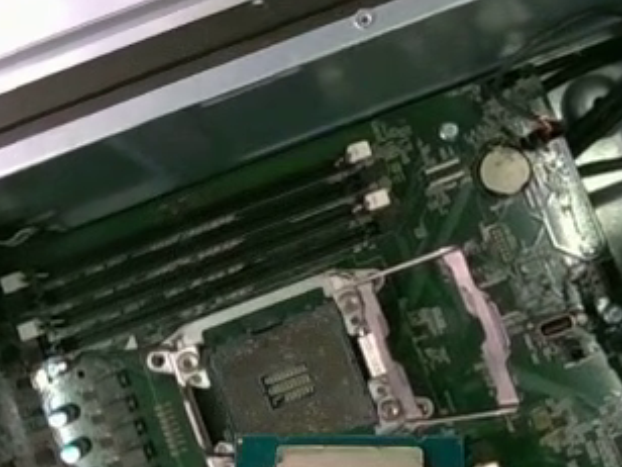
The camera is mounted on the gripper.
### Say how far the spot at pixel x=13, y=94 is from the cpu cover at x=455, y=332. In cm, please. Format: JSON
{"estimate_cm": 20.6}

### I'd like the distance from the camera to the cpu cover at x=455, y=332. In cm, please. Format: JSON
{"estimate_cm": 32.9}

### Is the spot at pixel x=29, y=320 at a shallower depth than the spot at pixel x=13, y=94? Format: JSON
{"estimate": false}

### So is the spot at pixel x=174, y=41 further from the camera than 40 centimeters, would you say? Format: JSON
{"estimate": false}

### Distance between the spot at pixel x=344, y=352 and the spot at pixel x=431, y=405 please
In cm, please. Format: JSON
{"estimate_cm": 4.1}

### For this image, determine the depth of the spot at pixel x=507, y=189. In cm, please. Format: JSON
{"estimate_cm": 32.8}

